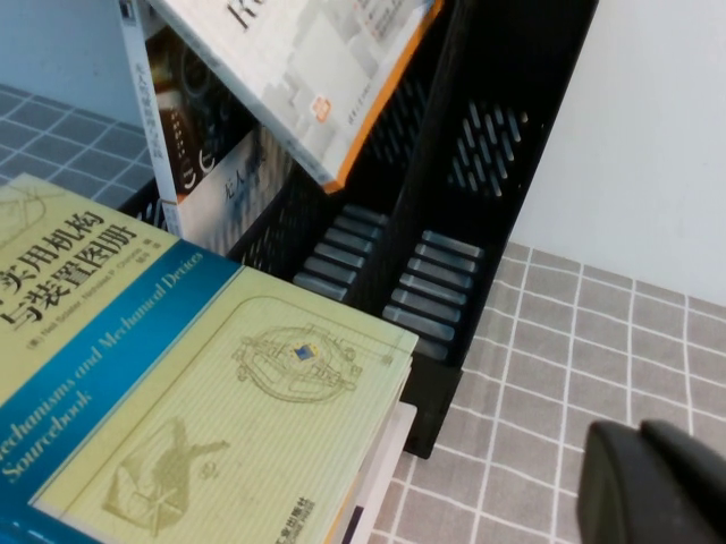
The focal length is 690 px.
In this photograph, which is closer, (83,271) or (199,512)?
(199,512)

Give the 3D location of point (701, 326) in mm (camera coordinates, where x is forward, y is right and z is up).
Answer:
(610, 299, -35)

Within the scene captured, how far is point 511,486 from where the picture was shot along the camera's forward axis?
0.46m

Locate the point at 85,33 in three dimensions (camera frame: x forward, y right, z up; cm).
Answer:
(70.6, -28.0, 25.9)

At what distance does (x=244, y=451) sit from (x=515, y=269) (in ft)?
1.26

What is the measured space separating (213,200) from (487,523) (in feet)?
0.88

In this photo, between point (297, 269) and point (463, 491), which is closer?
point (463, 491)

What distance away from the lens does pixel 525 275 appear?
625mm

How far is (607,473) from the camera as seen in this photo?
4.02 inches

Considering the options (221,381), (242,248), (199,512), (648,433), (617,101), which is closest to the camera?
(648,433)

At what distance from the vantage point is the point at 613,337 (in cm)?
58.4

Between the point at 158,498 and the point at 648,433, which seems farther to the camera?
the point at 158,498

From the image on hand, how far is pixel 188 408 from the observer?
32.4 centimetres

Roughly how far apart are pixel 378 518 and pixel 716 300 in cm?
39.9

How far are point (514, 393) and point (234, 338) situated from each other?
249 mm

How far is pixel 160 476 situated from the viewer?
0.976 feet

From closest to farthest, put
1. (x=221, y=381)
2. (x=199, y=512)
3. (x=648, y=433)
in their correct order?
(x=648, y=433)
(x=199, y=512)
(x=221, y=381)

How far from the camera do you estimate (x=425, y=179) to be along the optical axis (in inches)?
22.29

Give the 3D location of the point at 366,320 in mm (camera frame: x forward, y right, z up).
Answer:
(383, 3, -18)

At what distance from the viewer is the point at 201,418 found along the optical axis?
32.1 centimetres

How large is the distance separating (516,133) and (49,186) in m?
0.36

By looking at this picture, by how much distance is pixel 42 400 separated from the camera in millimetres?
315

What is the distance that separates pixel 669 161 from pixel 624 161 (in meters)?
0.03
